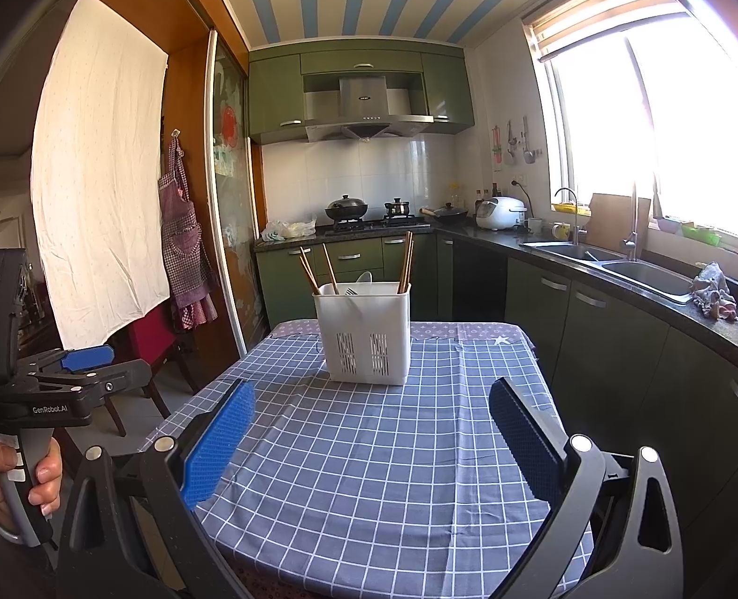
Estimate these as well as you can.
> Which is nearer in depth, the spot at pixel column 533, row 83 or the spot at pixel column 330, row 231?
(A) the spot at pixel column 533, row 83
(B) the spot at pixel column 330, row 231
A
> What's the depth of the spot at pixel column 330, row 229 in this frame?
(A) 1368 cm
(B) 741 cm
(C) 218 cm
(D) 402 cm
C
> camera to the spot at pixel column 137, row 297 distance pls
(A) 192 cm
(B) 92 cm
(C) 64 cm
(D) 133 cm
B
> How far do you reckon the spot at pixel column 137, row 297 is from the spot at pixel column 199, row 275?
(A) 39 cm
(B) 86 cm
A
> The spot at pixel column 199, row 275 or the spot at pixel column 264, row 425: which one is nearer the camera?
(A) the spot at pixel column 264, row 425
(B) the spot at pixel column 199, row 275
A
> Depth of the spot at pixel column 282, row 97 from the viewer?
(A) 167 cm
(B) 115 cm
A
